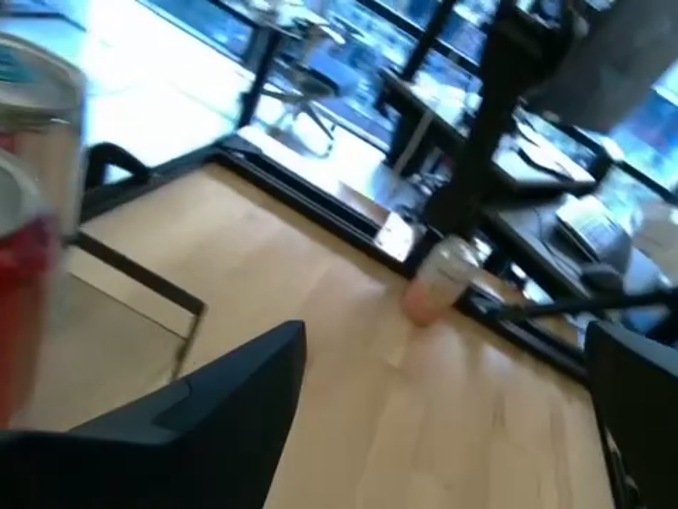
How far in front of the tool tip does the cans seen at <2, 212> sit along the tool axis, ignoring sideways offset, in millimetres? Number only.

30

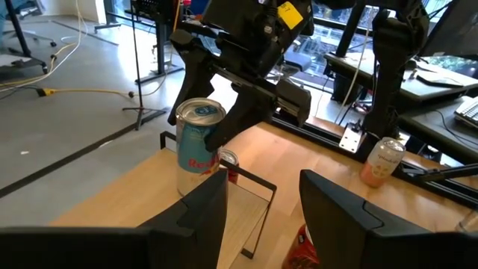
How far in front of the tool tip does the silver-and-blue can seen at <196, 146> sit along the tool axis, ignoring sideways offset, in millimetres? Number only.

141

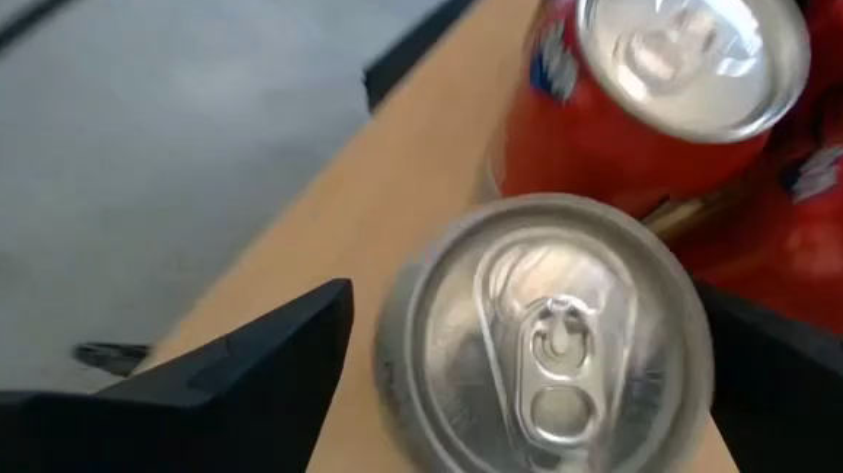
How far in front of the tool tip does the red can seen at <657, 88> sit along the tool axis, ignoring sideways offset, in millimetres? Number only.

6

